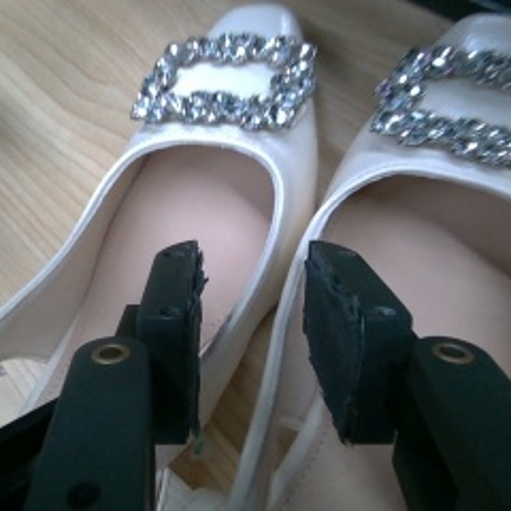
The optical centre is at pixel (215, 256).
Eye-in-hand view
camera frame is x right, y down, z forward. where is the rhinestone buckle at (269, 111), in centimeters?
(1.6, -4.2, 13.4)
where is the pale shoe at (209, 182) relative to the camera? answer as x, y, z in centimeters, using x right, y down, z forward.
(-0.2, -2.6, 16.4)
